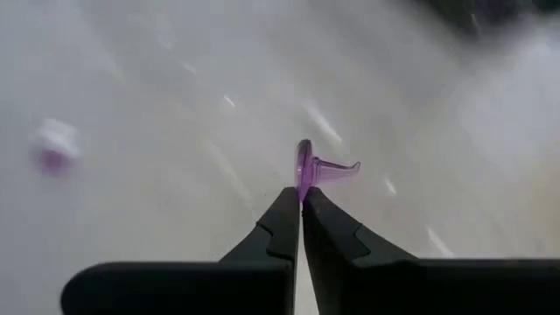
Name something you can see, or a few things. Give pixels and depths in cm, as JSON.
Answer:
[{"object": "small purple trinket", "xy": [317, 168], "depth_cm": 17.3}]

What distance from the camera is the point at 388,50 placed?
0.567 feet

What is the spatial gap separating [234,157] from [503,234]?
0.521 ft

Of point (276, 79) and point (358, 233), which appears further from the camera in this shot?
point (276, 79)

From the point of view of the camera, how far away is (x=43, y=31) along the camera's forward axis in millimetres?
217

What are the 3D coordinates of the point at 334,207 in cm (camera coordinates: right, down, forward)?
(1.7, 1.6, 8.7)

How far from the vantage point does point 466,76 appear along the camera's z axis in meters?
0.164

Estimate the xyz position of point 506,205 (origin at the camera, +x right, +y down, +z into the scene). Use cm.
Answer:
(12.5, 2.8, 15.4)

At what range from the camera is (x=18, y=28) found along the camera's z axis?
22.1cm

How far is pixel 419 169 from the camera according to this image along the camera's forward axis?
0.163 m

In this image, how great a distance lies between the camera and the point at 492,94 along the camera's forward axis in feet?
0.527

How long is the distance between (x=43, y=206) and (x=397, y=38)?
0.267 m

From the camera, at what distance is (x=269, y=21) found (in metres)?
0.187

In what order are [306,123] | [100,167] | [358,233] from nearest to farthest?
[358,233], [306,123], [100,167]

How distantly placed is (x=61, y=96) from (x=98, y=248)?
0.114 meters

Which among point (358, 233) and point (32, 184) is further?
point (32, 184)

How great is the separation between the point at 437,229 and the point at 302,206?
0.108 meters

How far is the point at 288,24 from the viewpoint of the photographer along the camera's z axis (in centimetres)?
18.5
